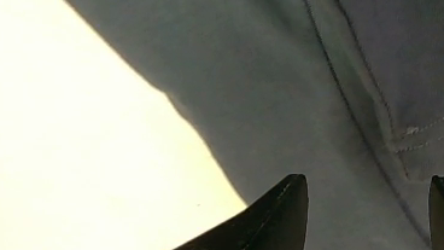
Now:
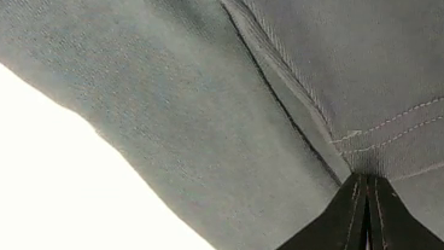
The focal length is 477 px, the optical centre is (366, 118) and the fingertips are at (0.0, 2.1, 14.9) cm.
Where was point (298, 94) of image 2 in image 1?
[372, 93]
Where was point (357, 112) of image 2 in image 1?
[416, 111]
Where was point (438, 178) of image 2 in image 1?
out of view
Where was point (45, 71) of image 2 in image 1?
[149, 57]
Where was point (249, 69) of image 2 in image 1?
[321, 66]
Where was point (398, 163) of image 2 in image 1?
out of view
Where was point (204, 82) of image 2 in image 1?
[281, 75]
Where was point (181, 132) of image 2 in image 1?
[254, 117]
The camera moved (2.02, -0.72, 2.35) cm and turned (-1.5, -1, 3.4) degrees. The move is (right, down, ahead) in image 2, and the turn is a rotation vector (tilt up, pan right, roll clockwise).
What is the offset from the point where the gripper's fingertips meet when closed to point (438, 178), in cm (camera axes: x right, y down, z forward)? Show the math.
Match in image 1: out of view, so can't triangulate
Depth by eye ~ 16.1 cm
Right of the camera = (x - centre x) * depth / focal length = (438 - 366) * 16.1 / 477 = 2.4 cm
Down from the camera = (y - centre y) * depth / focal length = (178 - 118) * 16.1 / 477 = 2.0 cm
Offset = (right, down, depth) - fingertips = (2.4, 2.0, 16.1) - (0.0, 2.1, 14.9) = (2.4, -0.1, 1.2) cm
Between the fingers? maybe
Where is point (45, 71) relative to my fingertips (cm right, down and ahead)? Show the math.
Match in image 1: (149, 57)
Lens distortion: small
Corrected for the turn = (149, 57) rotated by (1.5, 1, -3.4) degrees = (155, 57)
Shift in x = 155 - 45 = 110 px
Pixels from centre = 155 - 366 = -211 px
Depth = (focal length * move right - pixels from centre * move ahead) / shift = (477 * 2.02 - (-211) * 2.35) / 110 = (963.54 - (-495.85)) / 110 = 1459.39 / 110 = 13.3 cm
Right of the camera ~ -9.1 cm
Down from the camera ~ -1.3 cm
Offset = (right, down, depth) - fingertips = (-9.1, -1.3, 13.3) - (0.0, 2.1, 14.9) = (-9.1, -3.4, -1.6) cm
Between the fingers? no
